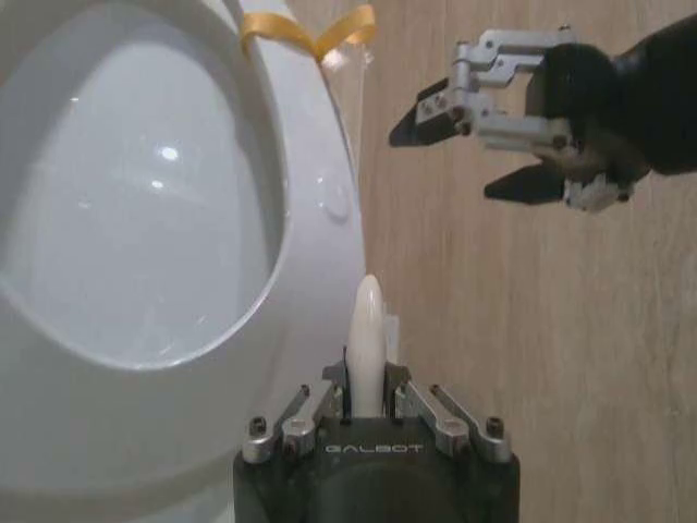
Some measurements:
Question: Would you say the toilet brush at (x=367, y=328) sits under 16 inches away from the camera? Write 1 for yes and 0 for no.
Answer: 1

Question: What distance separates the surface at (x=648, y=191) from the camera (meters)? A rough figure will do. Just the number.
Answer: 0.42

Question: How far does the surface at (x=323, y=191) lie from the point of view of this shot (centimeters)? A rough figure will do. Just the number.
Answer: 34

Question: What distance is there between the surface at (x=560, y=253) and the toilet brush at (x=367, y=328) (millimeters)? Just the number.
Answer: 407

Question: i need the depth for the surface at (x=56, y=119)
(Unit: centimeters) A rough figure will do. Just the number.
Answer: 28

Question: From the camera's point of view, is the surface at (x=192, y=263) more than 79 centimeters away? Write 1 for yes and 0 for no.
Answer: 0

